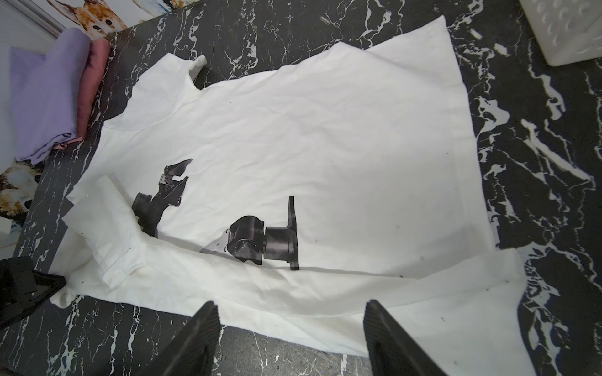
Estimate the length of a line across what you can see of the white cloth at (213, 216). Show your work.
Actual span ≈ 59.3 cm
Edges: (68, 228), (482, 196)
Span in the image = √((482 - 68)² + (228 - 196)²) = 415 px
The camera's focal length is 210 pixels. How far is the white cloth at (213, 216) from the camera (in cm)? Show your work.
Distance from the camera = focal length × actual span / span in the image = 210 × 59.3 / 415 = 30.0 cm
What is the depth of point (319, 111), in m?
0.301
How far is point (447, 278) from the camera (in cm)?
20.7
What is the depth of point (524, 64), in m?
0.237
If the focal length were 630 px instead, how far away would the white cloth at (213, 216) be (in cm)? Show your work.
Distance from the camera = focal length × actual span / span in the image = 630 × 59.3 / 415 = 90.0 cm
